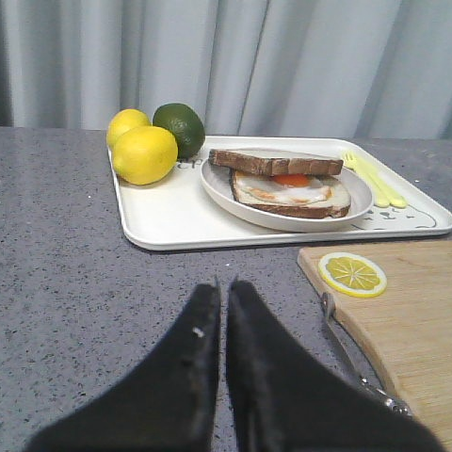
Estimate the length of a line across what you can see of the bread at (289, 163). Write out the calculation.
True size ≈ 15.3 cm
Edges: (209, 157), (341, 168)
Size in pixels = √((341 - 209)² + (168 - 157)²) = 132 px
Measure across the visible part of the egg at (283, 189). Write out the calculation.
True size ≈ 11.0 cm
Edges: (236, 186), (331, 192)
Size in pixels = √((331 - 236)² + (192 - 186)²) = 95 px
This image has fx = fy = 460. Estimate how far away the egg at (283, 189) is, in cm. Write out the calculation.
Depth = focal length · true size / size in pixels = 460 · 11.0 / 95 = 53.3 cm
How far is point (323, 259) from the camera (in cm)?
41.5
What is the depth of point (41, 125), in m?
0.675
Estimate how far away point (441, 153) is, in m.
0.814
